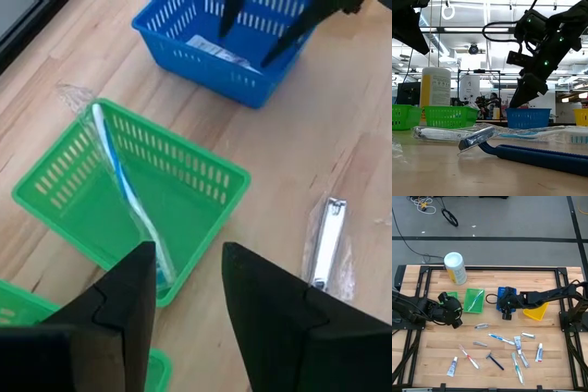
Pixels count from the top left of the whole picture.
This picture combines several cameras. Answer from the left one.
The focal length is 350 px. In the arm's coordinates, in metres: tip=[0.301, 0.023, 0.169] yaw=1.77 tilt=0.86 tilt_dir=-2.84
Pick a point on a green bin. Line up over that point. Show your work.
Green bin: at (215, 169)
Going straight down, the gripper lands at: (201, 338)
Gap right in the image ≈ 0.019 m
Gap up in the image ≈ 0.111 m
Image right, in the arm's axes = (cos(yaw), sin(yaw)) = (cos(1.77), sin(1.77)) = (-0.198, 0.980)
Image up, in the arm's axes = (-sin(yaw), cos(yaw)) = (-0.980, -0.198)
Move = gap right × image right + gap up × image up = 0.019 × (-0.198, 0.980) + 0.111 × (-0.980, -0.198) = (-0.113, -0.003) m
Goal = tip + move = (0.301, 0.023) + (-0.113, -0.003) = (0.188, 0.020) m
Distance to move = √((-0.113)² + (-0.003)²) = 0.113 m
Already lined up (within 0.02 m)? 0.113 ≥ 0.02, so no
